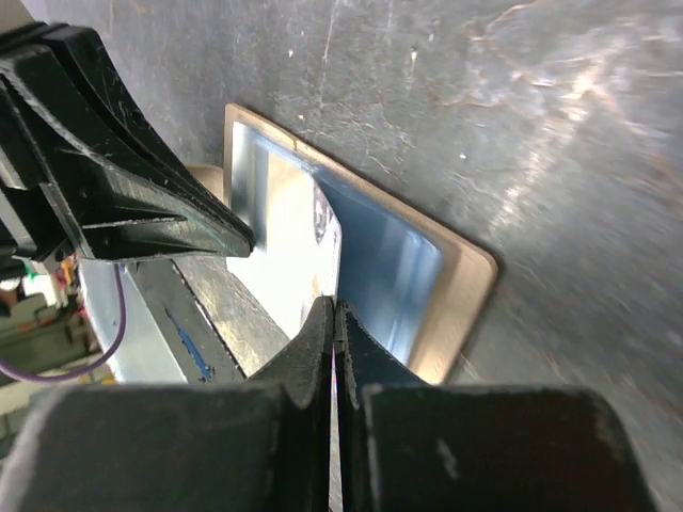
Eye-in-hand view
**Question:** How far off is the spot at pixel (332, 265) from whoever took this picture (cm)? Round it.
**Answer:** 16 centimetres.

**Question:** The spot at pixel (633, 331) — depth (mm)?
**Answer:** 100 millimetres.

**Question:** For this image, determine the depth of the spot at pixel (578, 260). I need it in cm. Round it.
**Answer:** 11 centimetres.

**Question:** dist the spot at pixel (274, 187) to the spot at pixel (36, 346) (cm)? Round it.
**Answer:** 543 centimetres.

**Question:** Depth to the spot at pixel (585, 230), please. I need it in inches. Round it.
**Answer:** 4 inches.

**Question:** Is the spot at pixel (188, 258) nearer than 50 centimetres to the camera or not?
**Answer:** Yep.

